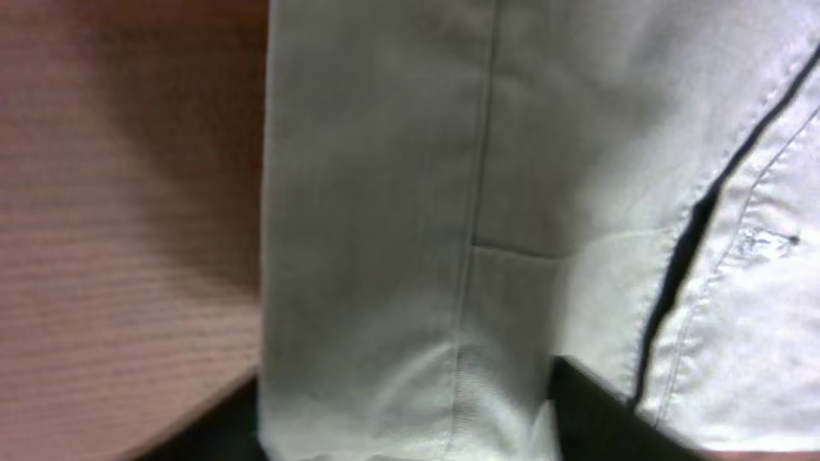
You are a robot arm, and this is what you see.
1. How far laterally do the gripper fingers have to travel to be aligned with the khaki-grey garment located at (508, 135) in cm? No need to be exact. Format: JSON Count right as positive.
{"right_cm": 2}
2. What's the forward offset of the khaki-grey garment located at (508, 135) from the fingertips along the tool axis in cm? No need to be exact. Format: JSON
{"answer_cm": 1}
3. Tell me whether the khaki-grey garment located at (508, 135) is above or below the gripper axis in the wrist view, and how far. Use cm. No need to be exact. Format: JSON Positive means down.
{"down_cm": -5}
